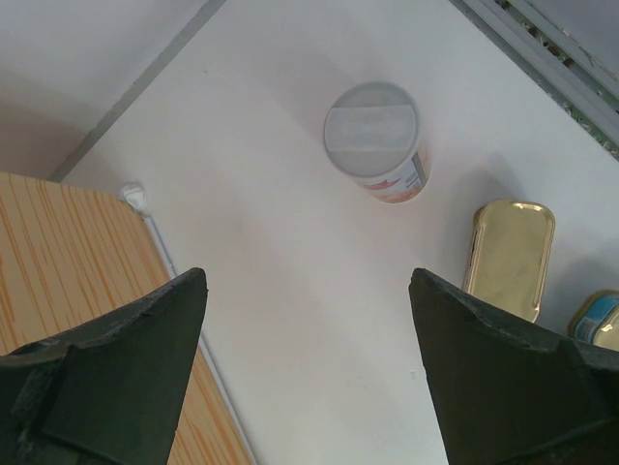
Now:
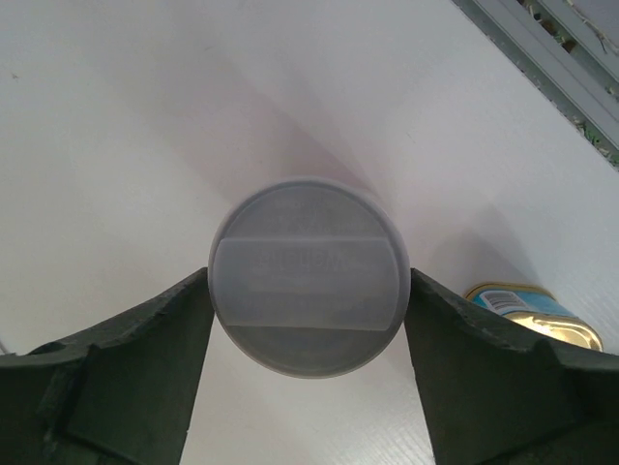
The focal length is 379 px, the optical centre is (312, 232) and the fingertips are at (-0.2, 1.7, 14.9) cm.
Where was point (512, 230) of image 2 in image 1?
[511, 168]
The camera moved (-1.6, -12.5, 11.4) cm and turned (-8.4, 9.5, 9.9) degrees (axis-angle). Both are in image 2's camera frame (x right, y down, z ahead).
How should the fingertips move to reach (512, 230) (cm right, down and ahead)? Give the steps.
In image 1: (511, 168)
Lens distortion: small
Corrected for the turn = (511, 168) rotated by (8.4, -9.5, -9.9) degrees = (425, 88)
Disparity in y = 88 - 230 = -142 px
Pixels from centre = 88 - 232 = -144 px
Depth = (focal length × move down - pixels from centre × move ahead) / disparity = (379 × (-12.5) - (-144) × 11.4) / (-142) = (-4737.5 - (-1641.6)) / (-142) = -3095.9 / (-142) = 21.8 cm
Right of the camera = (x - centre x) × depth / focal length = (512 - 312) × 21.8 / 379 = 11.5 cm
Down from the camera = (y - centre y) × depth / focal length = (230 - 232) × 21.8 / 379 = -0.1 cm
Offset = (right, down, depth) - fingertips = (11.5, -0.1, 21.8) - (-0.2, 1.7, 14.9) = (11.7, -1.8, 6.9) cm
Between the fingers? no
